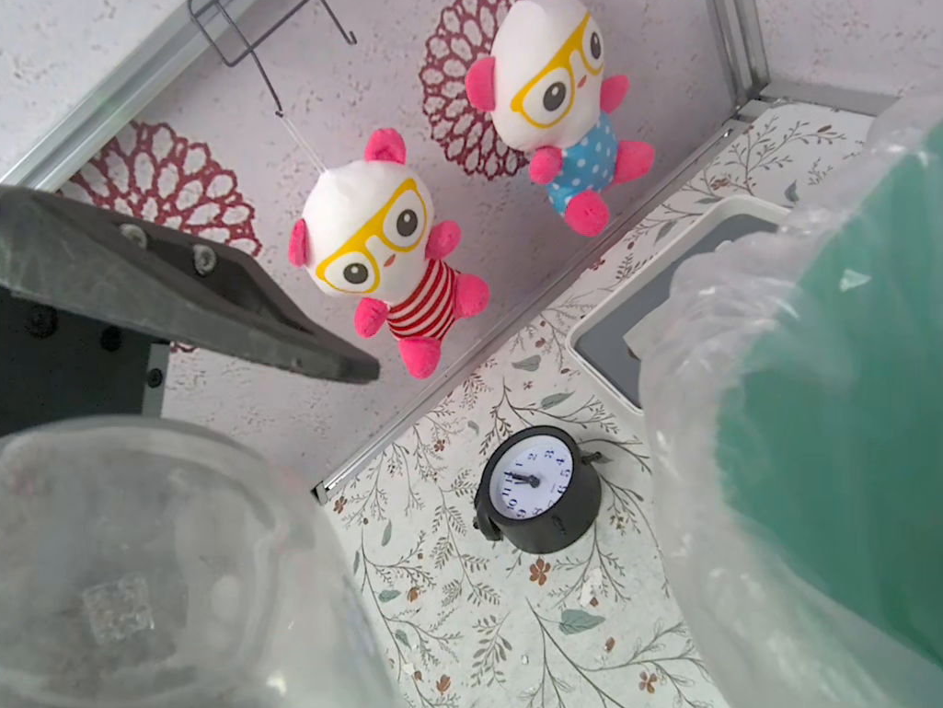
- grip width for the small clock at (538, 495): 93 mm
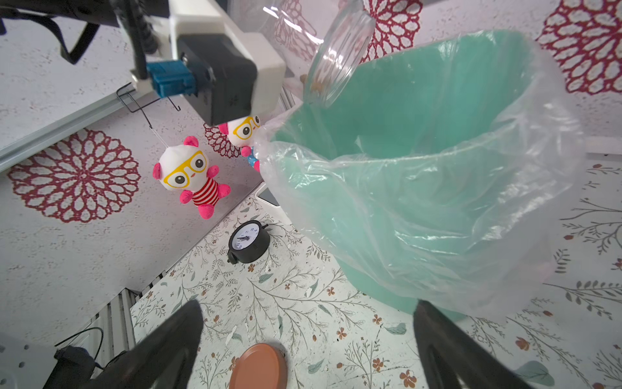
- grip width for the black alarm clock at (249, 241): 110 mm
